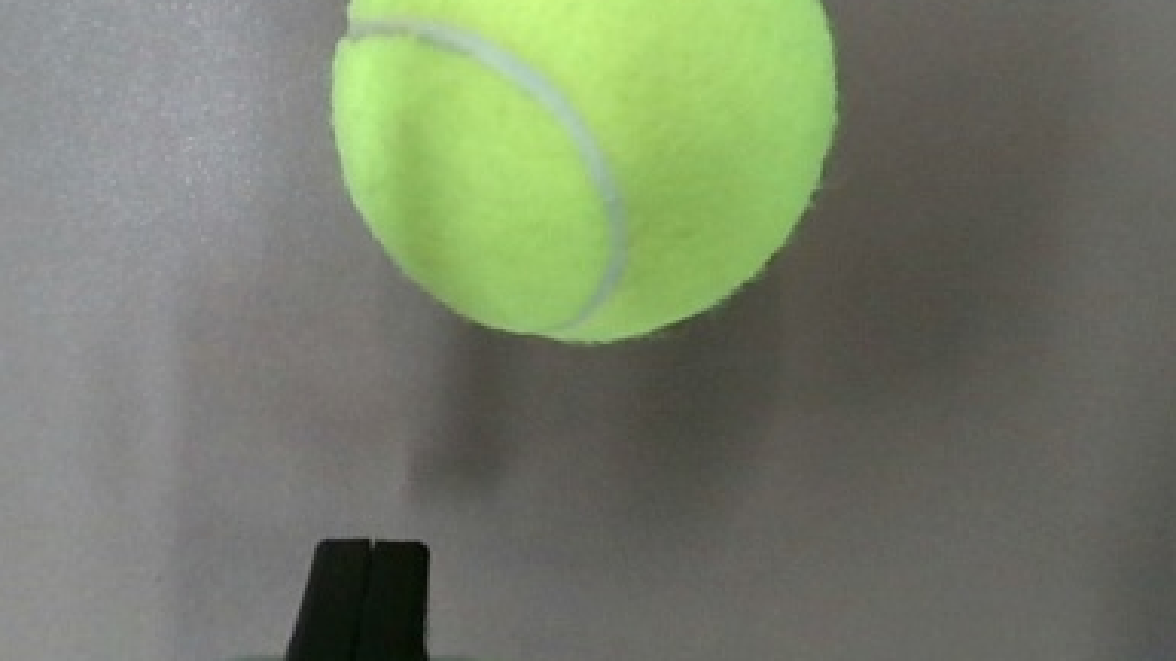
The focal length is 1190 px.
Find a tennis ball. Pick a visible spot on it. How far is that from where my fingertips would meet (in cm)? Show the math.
Where the fingertips would meet: at (368, 608), depth ≈ 16.4 cm
Tennis ball: at (586, 89), depth ≈ 11.9 cm
Forward = object depth - fingertip depth = 11.9 - 16.4 = -4.5 cm
Right of the fingertips ≈ 2.5 cm
Down from the fingertips ≈ -7.0 cm
Total distance = sqrt(forward^2 + right^2 + down^2) = sqrt((-4.5)^2 + 2.5^2 + (-7.0)^2) = 8.7 cm
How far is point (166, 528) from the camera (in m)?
0.184
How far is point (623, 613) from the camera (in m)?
0.199
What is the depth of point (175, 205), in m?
0.176
